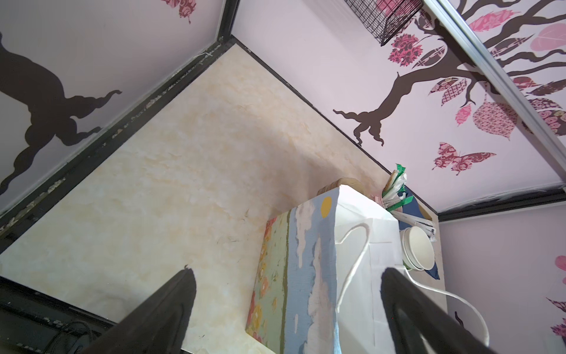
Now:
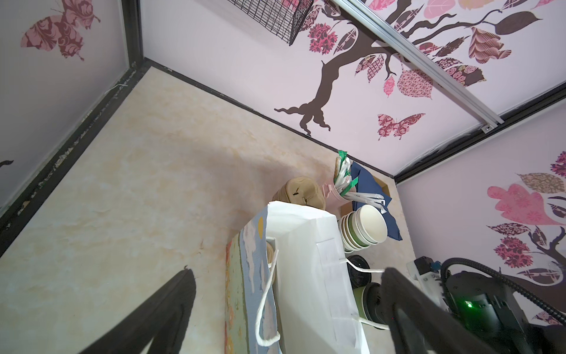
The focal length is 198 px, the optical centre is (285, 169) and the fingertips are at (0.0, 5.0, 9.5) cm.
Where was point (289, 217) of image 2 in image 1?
[345, 210]
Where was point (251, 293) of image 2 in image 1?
[296, 268]
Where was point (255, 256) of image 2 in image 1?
[308, 234]
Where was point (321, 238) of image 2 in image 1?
[375, 239]
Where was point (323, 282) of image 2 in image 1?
[369, 283]
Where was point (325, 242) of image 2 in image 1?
[380, 244]
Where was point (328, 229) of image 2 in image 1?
[386, 233]
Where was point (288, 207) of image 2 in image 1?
[354, 196]
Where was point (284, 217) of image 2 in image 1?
[343, 207]
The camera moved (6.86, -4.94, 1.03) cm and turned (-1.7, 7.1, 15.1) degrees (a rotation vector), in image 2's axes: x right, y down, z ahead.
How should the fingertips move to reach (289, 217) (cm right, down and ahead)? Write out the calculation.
Match in image 1: (345, 210)
Lens distortion: small
Without the rotation = (345, 210) rotated by (1.7, -7.1, -15.1) degrees = (327, 190)
Parallax in x = 327 − 289 = 38 px
Pixels from centre = 327 − 285 = 42 px
Depth = (focal length × move right − pixels from centre × move ahead) ÷ parallax = (198 × 6.86 − 42 × 1.03) ÷ 38 = (1358.28 − 43.26) ÷ 38 = 1315.02 ÷ 38 = 34.6 cm
Right of the camera ≈ 0.7 cm
Down from the camera ≈ 7.9 cm
Offset = (right, down, depth) − fingertips = (0.7, 7.9, 34.6) − (0.0, 5.0, 9.5) = (0.7, 2.9, 25.1) cm
Between the fingers? no
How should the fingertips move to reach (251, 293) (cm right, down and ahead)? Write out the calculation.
Match in image 1: (296, 268)
Lens distortion: small
Without the rotation = (296, 268) rotated by (1.7, -7.1, -15.1) degrees = (296, 257)
Parallax in x = 296 − 251 = 45 px
Pixels from centre = 296 − 285 = 11 px
Depth = (focal length × move right − pixels from centre × move ahead) ÷ parallax = (198 × 6.86 − 11 × 1.03) ÷ 45 = (1358.28 − 11.33) ÷ 45 = 1346.95 ÷ 45 = 29.9 cm
Right of the camera ≈ -5.1 cm
Down from the camera ≈ 17.4 cm
Offset = (right, down, depth) − fingertips = (-5.1, 17.4, 29.9) − (0.0, 5.0, 9.5) = (-5.1, 12.4, 20.4) cm
Between the fingers? no
